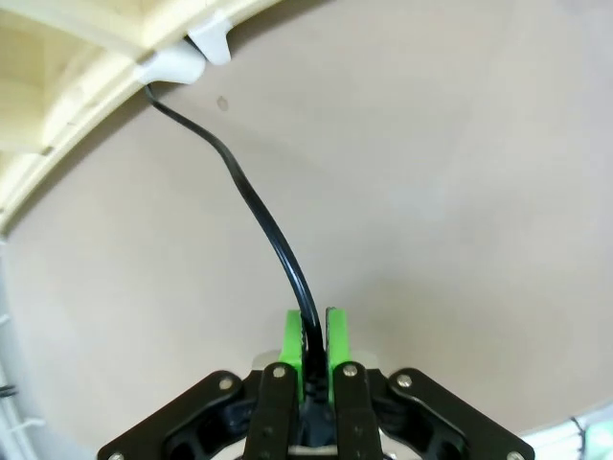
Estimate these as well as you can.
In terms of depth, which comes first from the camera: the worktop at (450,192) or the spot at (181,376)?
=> the worktop at (450,192)
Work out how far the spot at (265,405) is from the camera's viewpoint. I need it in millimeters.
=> ~91 mm
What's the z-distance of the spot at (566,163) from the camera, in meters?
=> ~0.206 m
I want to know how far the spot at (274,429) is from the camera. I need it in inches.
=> ~3.2 in
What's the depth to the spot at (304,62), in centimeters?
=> ~27.2 cm
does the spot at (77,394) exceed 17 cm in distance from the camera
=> yes
